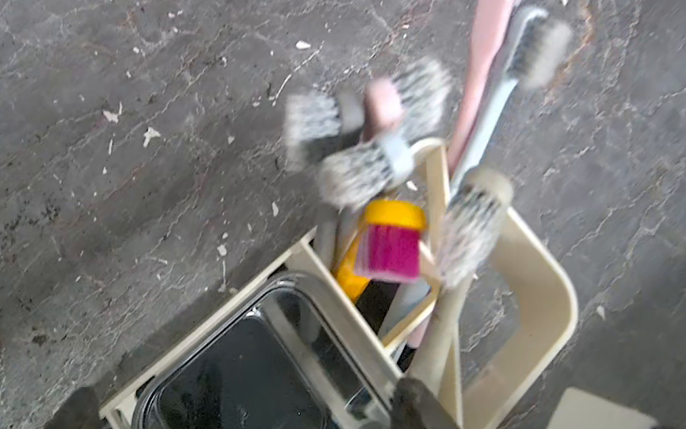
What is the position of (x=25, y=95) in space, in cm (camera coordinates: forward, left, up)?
(26.6, 17.6, 6.0)

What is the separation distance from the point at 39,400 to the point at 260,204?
5.51 inches

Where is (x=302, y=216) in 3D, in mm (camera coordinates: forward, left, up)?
(305, 24, 0)

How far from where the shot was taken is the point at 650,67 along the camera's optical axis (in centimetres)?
41.5

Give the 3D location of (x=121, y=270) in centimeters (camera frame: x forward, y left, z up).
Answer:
(26.7, 11.5, -2.7)

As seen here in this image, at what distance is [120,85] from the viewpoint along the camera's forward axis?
0.935ft

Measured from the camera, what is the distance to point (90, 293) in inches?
10.23

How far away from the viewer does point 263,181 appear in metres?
0.30

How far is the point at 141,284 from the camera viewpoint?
26.9 centimetres

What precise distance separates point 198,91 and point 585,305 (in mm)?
253

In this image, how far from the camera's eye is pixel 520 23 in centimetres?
14.5

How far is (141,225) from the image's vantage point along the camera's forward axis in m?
0.27

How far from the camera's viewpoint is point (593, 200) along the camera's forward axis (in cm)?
37.1

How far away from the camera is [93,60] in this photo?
283 mm
